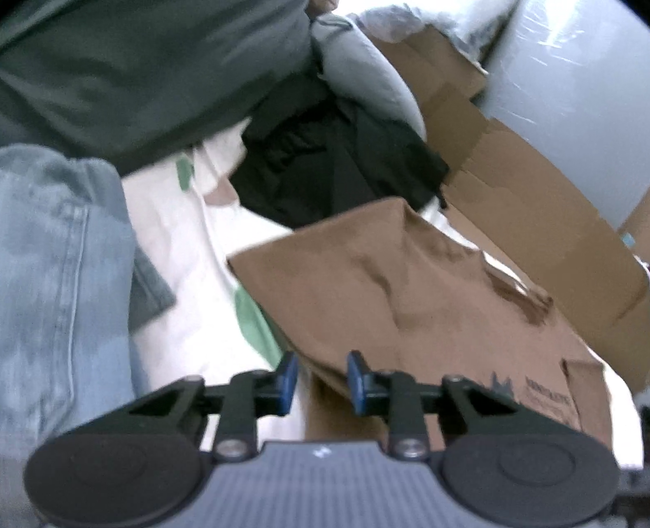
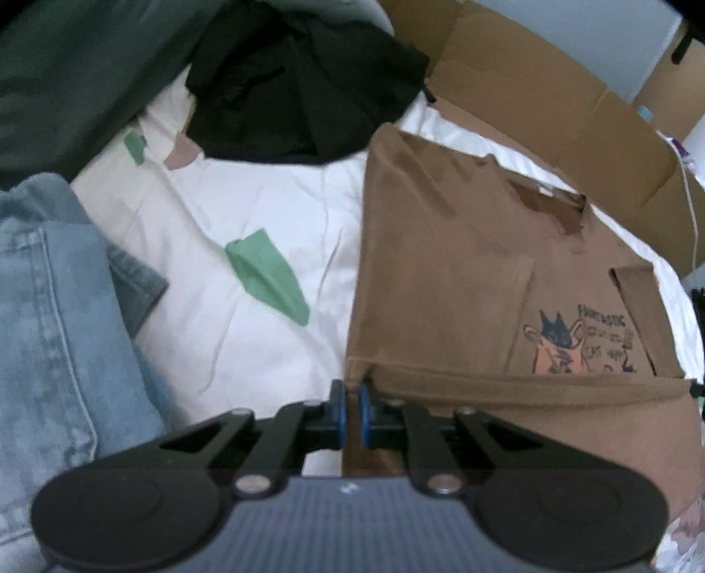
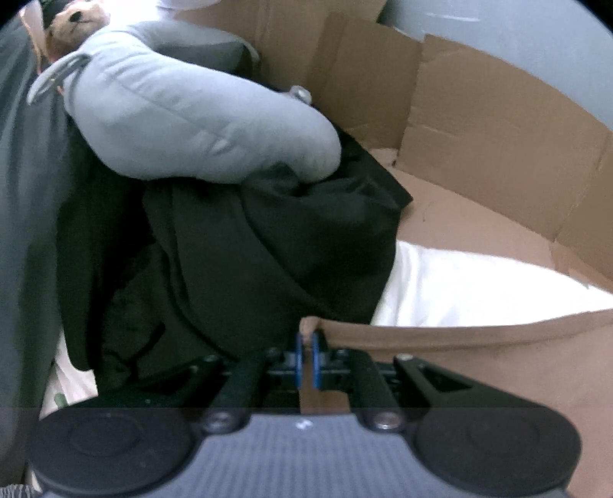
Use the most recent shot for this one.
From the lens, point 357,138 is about 388 millimetres away.
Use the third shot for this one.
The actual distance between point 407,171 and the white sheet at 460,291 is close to 225 millimetres.
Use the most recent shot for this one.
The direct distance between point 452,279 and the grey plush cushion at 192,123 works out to 264 millimetres.
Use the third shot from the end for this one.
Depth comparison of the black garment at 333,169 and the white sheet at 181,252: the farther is the black garment.
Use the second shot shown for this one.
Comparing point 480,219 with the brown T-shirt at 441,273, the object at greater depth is point 480,219.
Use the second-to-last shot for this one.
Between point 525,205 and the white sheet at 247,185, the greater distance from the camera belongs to point 525,205.
